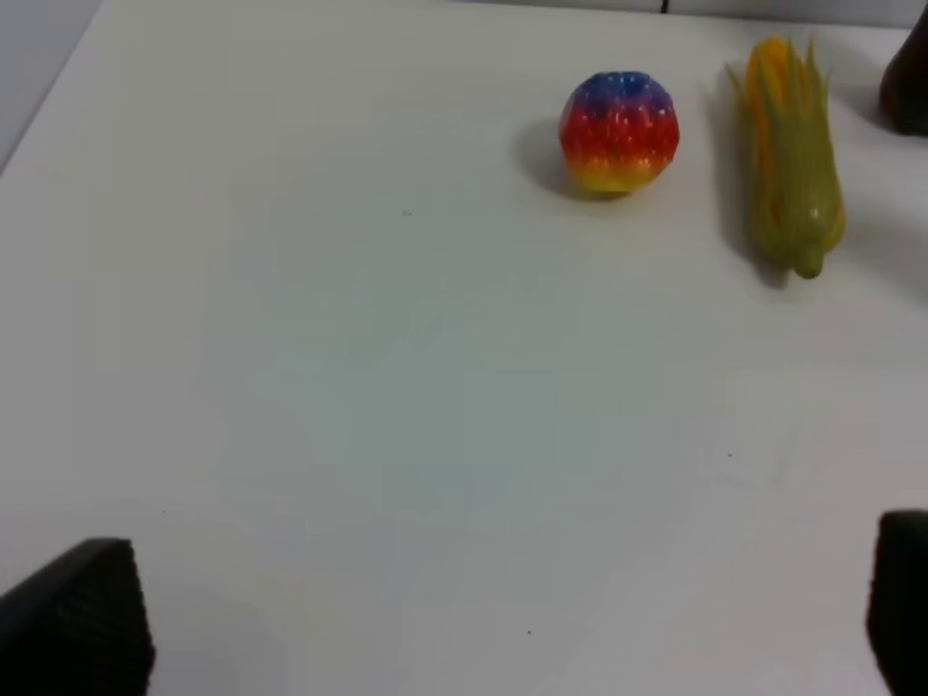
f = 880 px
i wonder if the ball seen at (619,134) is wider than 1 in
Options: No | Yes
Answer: Yes
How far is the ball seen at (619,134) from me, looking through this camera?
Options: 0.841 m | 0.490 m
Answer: 0.490 m
